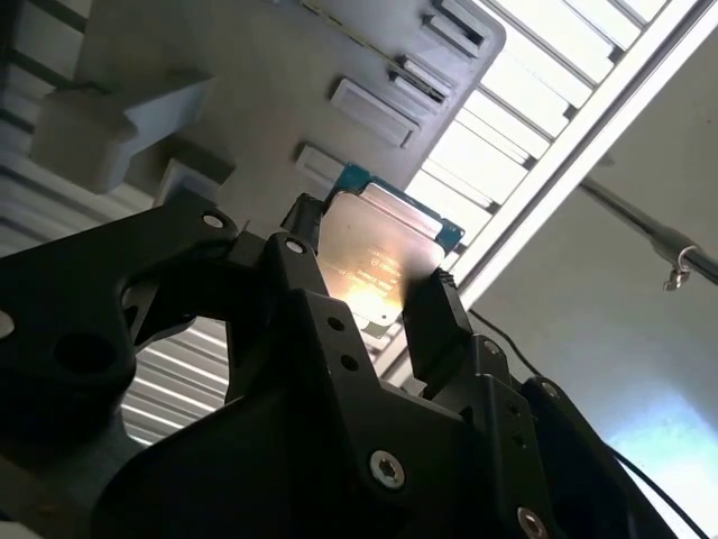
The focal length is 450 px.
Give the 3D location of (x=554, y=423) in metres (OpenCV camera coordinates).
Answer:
(0.046, 0.036, 0.103)

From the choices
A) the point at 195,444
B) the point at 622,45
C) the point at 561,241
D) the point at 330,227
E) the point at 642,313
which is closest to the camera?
the point at 195,444

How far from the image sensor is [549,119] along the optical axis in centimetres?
29.6

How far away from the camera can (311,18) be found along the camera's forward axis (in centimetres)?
25.9

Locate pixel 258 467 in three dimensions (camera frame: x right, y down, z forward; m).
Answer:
(-0.014, 0.029, 0.064)

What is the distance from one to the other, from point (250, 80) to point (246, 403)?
0.249m

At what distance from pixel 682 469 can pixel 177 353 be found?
220.2 cm

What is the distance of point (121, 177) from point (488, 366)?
0.507ft

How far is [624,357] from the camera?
1.498 m

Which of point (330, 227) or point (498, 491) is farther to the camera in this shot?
point (330, 227)

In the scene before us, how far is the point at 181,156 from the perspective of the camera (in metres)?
0.269

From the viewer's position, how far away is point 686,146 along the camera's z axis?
3.718 feet

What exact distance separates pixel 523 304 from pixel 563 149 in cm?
115.6

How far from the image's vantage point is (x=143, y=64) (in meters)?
0.270

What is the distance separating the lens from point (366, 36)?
10.37 inches

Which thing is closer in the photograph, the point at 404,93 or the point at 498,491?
the point at 498,491

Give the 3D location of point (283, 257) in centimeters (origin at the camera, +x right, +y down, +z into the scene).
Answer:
(-1.7, -0.2, 10.1)

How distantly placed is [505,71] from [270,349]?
26.3 centimetres

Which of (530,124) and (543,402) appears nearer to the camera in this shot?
(543,402)

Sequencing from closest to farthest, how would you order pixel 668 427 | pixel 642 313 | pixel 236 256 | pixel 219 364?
pixel 236 256 → pixel 219 364 → pixel 642 313 → pixel 668 427

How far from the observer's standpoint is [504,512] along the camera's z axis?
65 mm

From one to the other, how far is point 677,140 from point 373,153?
1185 mm

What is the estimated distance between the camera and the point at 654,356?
4.905 ft
